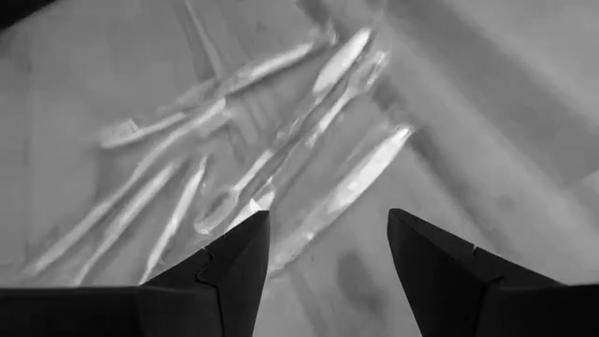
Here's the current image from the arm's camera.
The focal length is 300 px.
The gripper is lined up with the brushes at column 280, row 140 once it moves 2.7 cm to the left and 0.2 cm up.
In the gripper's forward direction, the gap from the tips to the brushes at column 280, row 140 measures 9.9 cm.
